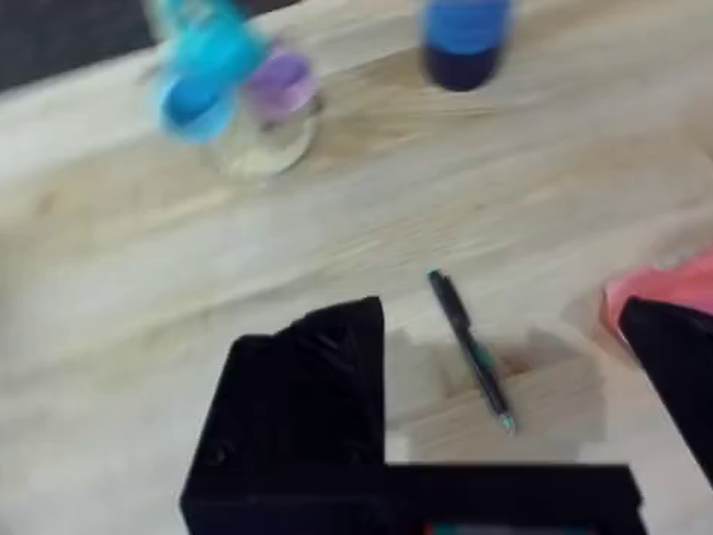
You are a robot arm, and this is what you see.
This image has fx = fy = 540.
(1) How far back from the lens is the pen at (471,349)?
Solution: Roughly 44.0 cm
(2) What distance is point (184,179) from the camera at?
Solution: Roughly 52.0 cm
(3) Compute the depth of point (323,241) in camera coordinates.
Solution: Roughly 48.7 cm
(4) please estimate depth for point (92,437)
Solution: Roughly 47.3 cm
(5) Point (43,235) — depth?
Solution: Roughly 52.5 cm
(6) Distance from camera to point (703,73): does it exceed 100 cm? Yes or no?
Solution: No
